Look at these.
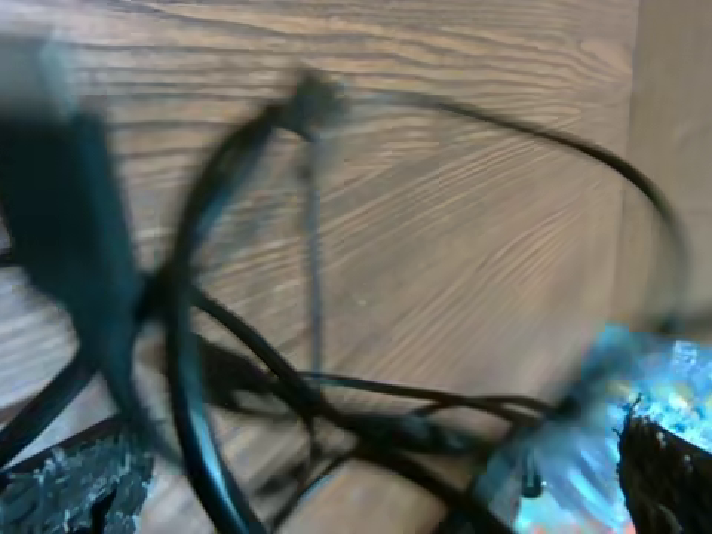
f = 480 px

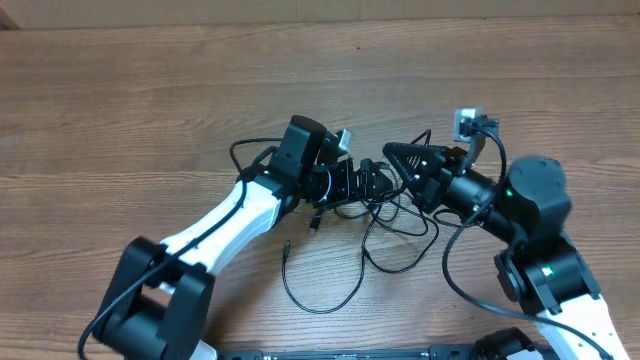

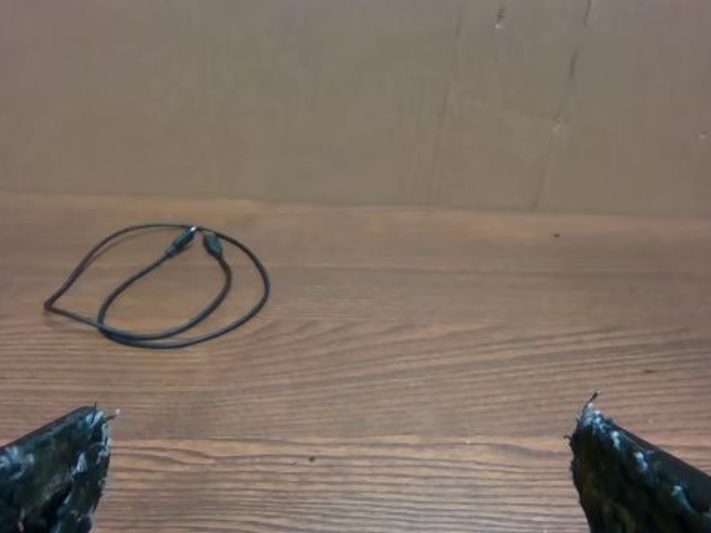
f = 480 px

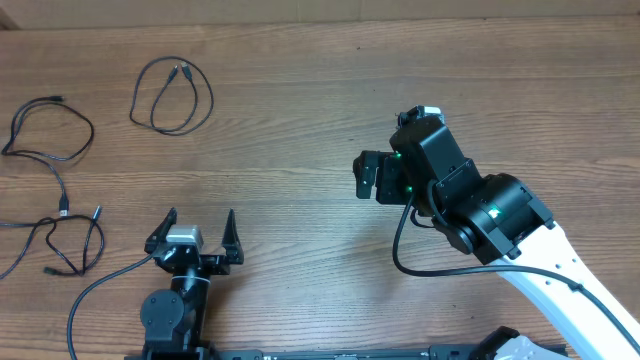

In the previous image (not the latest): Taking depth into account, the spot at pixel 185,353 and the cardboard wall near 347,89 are 35.9 cm apart.
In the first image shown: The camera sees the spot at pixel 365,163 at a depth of 24.9 cm.
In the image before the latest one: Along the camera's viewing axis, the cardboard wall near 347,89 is 56.1 cm out.
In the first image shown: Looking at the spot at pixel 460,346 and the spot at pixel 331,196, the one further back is the spot at pixel 460,346.
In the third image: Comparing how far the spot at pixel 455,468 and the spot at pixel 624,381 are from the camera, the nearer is the spot at pixel 455,468.
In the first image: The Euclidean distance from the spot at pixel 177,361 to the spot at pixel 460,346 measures 23.2 cm.
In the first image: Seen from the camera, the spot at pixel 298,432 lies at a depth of 24.3 cm.
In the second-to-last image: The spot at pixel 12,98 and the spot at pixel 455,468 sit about 60.4 cm from each other.
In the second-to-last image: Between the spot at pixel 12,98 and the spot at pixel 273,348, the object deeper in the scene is the spot at pixel 12,98.
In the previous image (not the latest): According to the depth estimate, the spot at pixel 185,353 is 35.9 cm from the camera.
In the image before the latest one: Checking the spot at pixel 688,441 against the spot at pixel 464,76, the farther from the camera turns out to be the spot at pixel 464,76.
